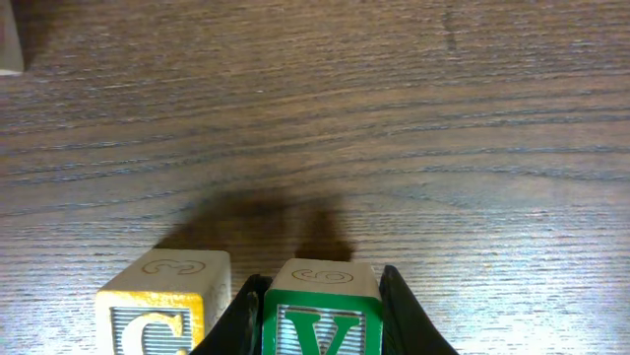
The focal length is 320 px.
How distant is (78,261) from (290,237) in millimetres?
79

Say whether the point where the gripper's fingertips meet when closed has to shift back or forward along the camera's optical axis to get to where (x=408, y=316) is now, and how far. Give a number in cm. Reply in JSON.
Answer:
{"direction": "back", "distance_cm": 2.5}

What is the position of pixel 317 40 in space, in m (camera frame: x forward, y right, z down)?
(0.105, 0.001, -0.045)

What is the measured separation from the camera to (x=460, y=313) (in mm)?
120

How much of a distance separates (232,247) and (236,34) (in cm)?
7.3

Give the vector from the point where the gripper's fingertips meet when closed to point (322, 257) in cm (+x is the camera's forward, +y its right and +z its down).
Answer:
(2.1, 0.3, -0.5)

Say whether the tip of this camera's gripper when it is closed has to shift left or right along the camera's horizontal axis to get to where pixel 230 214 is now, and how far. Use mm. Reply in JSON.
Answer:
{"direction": "left", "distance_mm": 29}

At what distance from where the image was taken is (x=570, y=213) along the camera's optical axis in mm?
114

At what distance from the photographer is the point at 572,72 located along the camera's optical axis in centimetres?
10.7

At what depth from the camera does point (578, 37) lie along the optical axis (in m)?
0.105

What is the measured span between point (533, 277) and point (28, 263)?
0.611 ft

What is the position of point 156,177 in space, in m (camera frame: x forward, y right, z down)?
(0.112, -0.056, 0.000)

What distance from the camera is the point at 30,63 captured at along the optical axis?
106 mm

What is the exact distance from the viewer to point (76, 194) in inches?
4.42

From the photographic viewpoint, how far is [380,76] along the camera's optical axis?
107 mm

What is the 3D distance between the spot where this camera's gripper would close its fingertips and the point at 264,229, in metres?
0.030

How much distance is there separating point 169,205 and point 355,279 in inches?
2.73

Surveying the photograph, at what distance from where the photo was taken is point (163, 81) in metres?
0.107

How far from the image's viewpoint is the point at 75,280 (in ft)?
0.385

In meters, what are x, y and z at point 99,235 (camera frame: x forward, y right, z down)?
(0.115, -0.078, 0.020)

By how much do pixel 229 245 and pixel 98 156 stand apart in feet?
0.180
